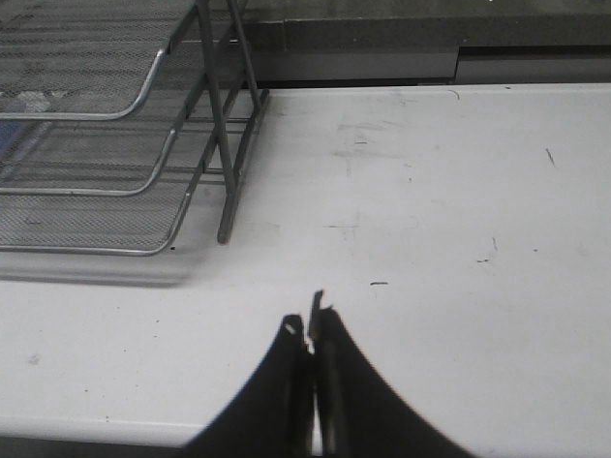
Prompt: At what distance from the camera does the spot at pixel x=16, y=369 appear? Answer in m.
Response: Around 0.38 m.

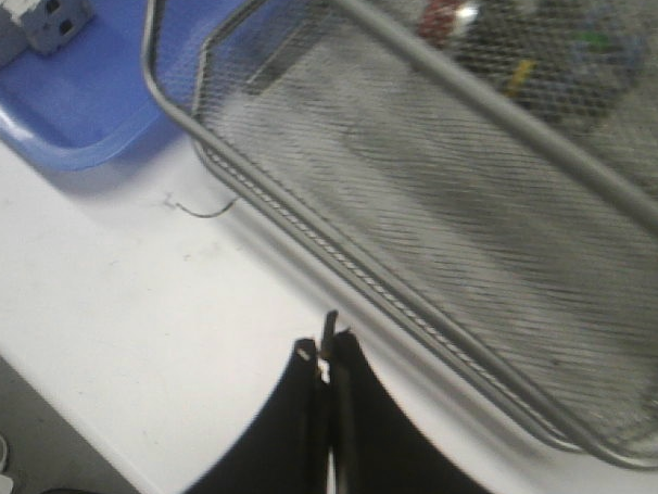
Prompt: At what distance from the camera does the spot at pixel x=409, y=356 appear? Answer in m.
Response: Around 0.27 m.

